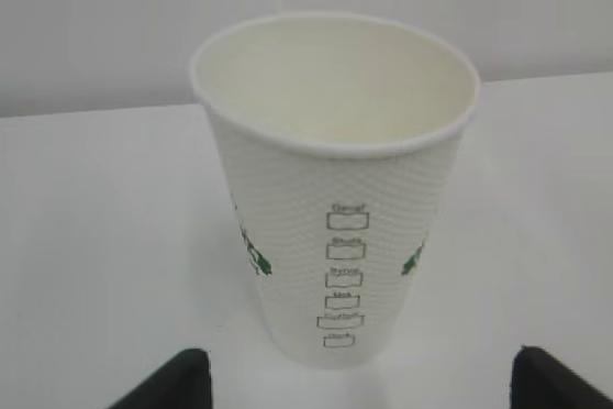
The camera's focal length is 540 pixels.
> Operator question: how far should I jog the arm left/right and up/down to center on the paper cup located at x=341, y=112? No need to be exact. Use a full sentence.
Relative to where the gripper currently aims, the paper cup lies 0 in to the left and 2 in up.
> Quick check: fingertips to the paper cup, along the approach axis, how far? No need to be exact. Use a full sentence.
To be level with the paper cup, the gripper must still advance 5 in.
